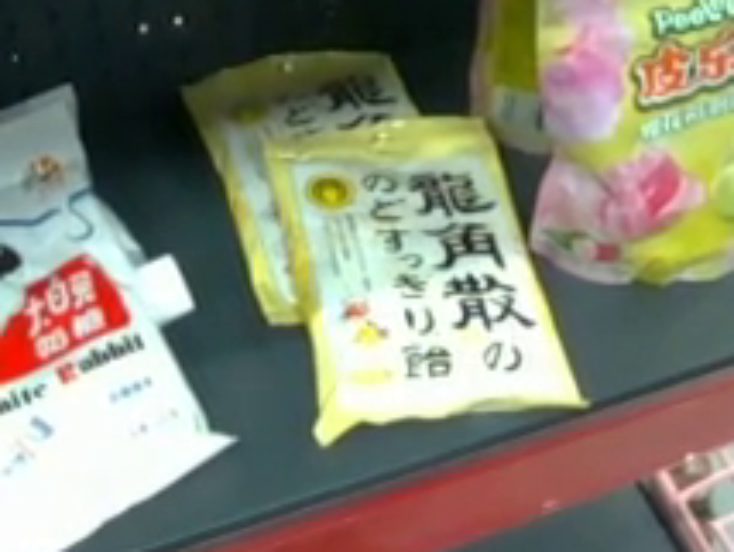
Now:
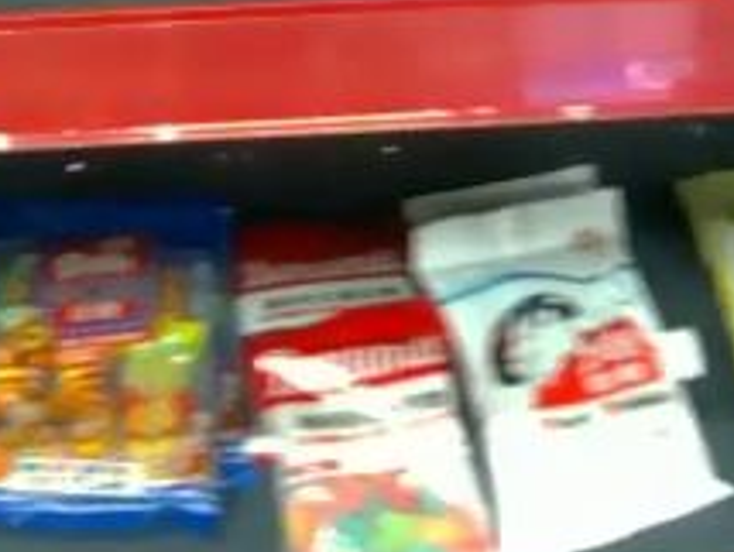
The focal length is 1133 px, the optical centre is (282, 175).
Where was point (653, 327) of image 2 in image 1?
[121, 262]
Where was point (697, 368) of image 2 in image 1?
[185, 302]
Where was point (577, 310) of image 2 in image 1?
[18, 259]
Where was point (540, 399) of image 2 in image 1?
out of view
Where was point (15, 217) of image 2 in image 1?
out of view
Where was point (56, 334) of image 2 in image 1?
out of view
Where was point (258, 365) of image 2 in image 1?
out of view
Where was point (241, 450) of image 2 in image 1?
out of view
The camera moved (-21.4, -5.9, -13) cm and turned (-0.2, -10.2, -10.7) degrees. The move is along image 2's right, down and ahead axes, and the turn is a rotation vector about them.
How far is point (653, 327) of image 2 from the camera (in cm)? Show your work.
Match in image 1: (121, 262)
Lens distortion: small
Without the rotation = (121, 262) rotated by (0.2, 10.2, 10.7) degrees = (310, 245)
Parallax in x = 310 - 653 = -343 px
Pixels from centre = 310 - 282 = 28 px
Depth = (focal length * move right - pixels from centre * move ahead) / parallax = (1133 * (-21.4) - 28 * (-13)) / (-343) = (-24246.2 - (-364)) / (-343) = -23882.2 / (-343) = 69.6 cm
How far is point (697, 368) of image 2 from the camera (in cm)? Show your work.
Match in image 1: (185, 302)
Lens distortion: small
Without the rotation = (185, 302) rotated by (0.2, 10.2, 10.7) degrees = (365, 296)
Parallax in x = 365 - 697 = -332 px
Pixels from centre = 365 - 282 = 83 px
Depth = (focal length * move right - pixels from centre * move ahead) / parallax = (1133 * (-21.4) - 83 * (-13)) / (-332) = (-24246.2 - (-1079)) / (-332) = -23167.2 / (-332) = 69.8 cm
